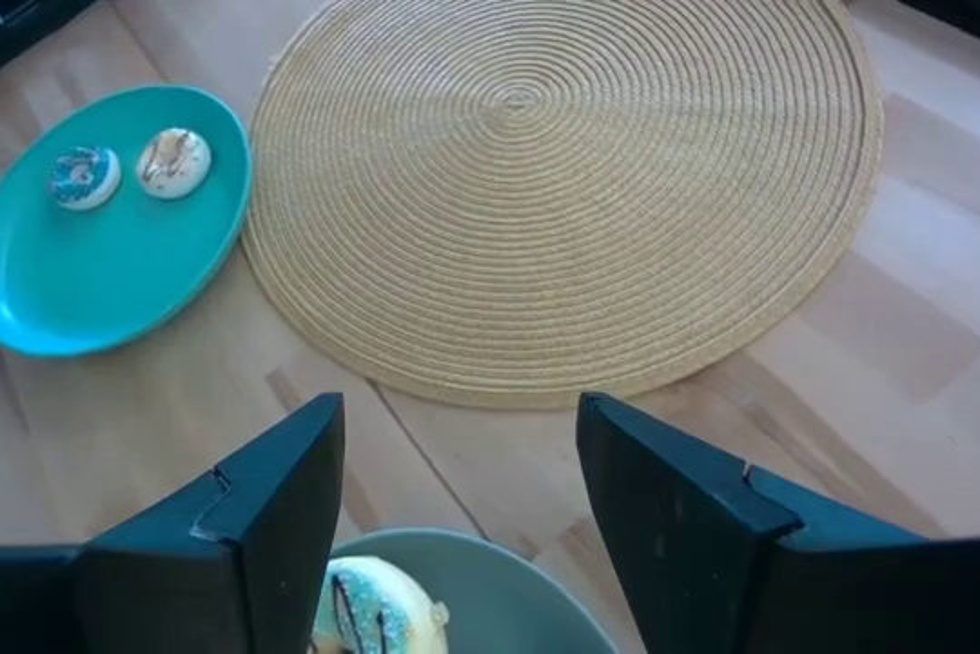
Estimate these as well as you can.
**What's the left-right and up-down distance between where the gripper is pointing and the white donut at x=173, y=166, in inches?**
left by 6.7 inches / up by 0.8 inches

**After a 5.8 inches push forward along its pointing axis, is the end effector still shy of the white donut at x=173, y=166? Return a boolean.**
true

